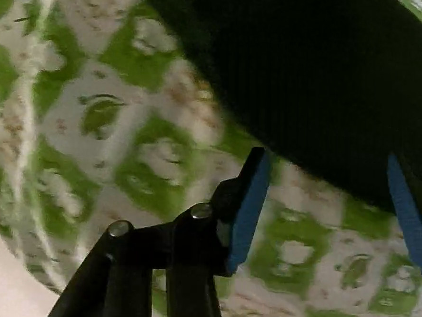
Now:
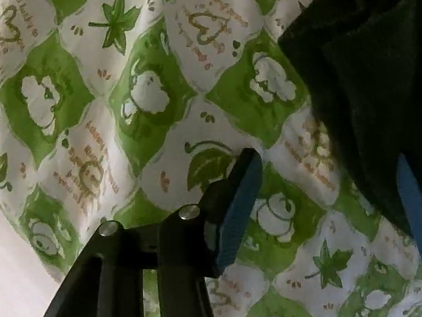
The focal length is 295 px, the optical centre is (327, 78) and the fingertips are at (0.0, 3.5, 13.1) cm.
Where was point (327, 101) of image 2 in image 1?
[200, 44]
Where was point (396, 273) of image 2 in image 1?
[312, 221]
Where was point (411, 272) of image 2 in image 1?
[332, 220]
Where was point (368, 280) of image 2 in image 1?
[276, 228]
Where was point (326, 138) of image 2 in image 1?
[207, 82]
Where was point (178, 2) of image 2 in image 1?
out of view
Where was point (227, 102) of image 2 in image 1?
[115, 60]
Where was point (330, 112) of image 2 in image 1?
[204, 54]
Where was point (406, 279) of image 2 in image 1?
[327, 227]
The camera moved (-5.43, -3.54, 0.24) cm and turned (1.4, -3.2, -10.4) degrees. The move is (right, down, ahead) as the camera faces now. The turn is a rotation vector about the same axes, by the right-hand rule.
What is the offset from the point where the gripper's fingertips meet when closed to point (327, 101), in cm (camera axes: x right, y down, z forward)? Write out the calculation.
Match in image 1: (200, 44)
Lens distortion: too large to triangulate
Estimated depth ≈ 14.2 cm
Right of the camera = (x - centre x) · depth / focal length = (327 - 327) · 14.2 / 295 = 0.0 cm
Down from the camera = (y - centre y) · depth / focal length = (101 - 78) · 14.2 / 295 = 1.1 cm
From the fingertips = (right, down, depth) - fingertips = (0.0, 1.1, 14.2) - (0.0, 3.5, 13.1) = (0.0, -2.4, 1.1) cm
Is that point where the fingertips would close? no
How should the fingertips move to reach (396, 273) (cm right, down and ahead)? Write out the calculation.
Match in image 1: (312, 221)
Lens distortion: too large to triangulate
Estimated depth ≈ 14.3 cm
Right of the camera ≈ 4.1 cm
Down from the camera ≈ 11.5 cm
From the fingertips = (right, down, depth) - fingertips = (4.1, 11.5, 14.3) - (0.0, 3.5, 13.1) = (4.1, 8.0, 1.2) cm
Is that point where the fingertips would close? no
